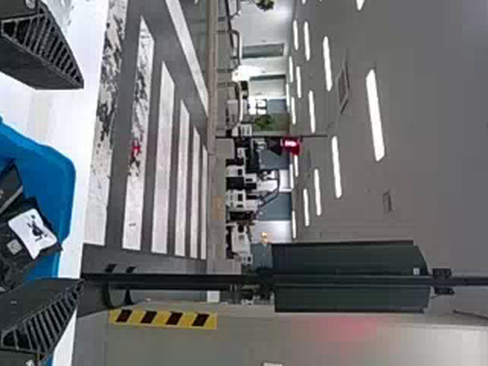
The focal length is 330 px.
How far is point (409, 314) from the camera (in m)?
2.431
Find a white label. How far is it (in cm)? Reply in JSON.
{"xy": [34, 234], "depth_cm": 42.9}
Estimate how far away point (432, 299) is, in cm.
307.0
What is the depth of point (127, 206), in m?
2.832
